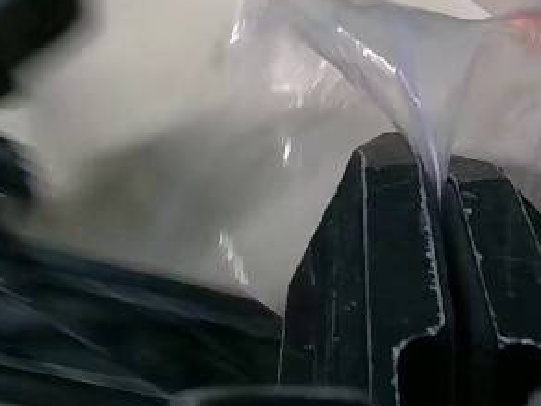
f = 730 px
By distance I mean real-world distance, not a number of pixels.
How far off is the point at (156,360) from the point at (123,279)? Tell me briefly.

0.7 inches

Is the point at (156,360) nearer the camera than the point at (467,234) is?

No.

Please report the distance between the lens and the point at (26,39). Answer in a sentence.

I'd say 5.3 inches.

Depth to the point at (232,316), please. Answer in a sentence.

The camera is 4.8 inches from the point at (232,316).

